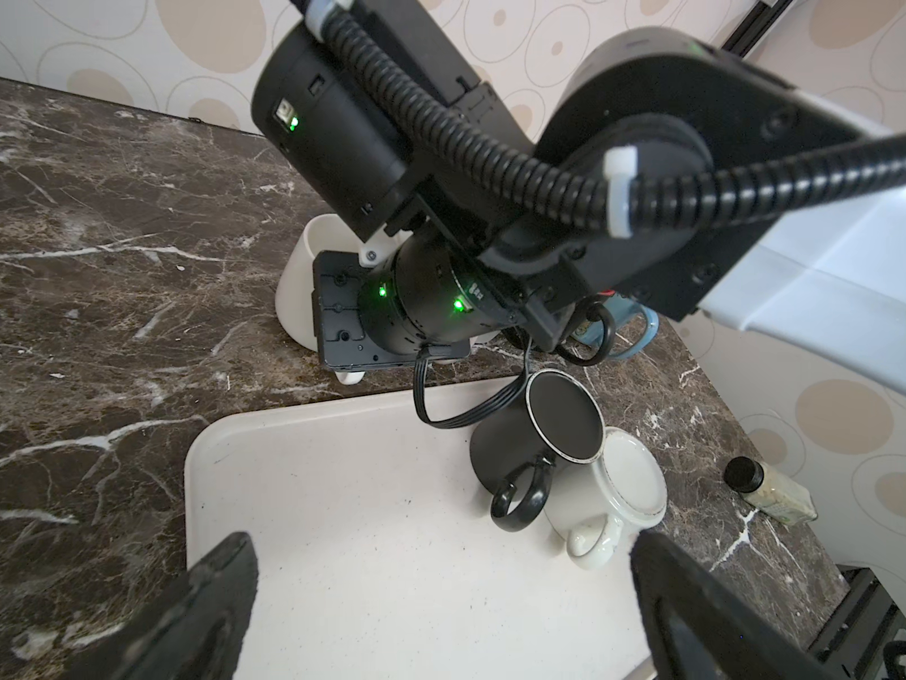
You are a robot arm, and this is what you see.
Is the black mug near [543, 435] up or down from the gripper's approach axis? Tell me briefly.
Move the gripper down.
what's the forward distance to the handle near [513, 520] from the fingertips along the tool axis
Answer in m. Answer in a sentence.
The handle near [513, 520] lies ahead of the gripper tips, along the gripper axis, by 0.135 m.
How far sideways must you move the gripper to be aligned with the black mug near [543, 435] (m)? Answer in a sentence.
With respect to the gripper tips, the lateral displacement of the black mug near [543, 435] is 0.077 m to the right.
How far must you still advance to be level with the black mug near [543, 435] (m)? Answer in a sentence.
The gripper's remaining advance to be level with the black mug near [543, 435] is 0.166 m.
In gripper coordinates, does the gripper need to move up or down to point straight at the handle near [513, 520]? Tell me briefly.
Move down.
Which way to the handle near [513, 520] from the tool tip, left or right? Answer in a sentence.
With the gripper as reference, the handle near [513, 520] sits to the right.
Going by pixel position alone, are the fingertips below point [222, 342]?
Yes.
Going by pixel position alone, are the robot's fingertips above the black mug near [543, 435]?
No.
